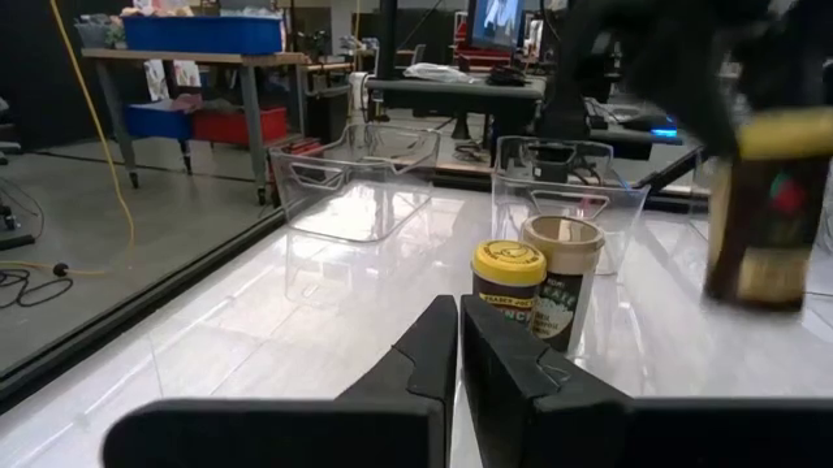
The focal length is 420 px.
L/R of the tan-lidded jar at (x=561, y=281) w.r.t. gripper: Right
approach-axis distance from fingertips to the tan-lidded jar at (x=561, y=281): 182 mm
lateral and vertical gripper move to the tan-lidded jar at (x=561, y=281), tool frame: Right 92 mm and down 78 mm
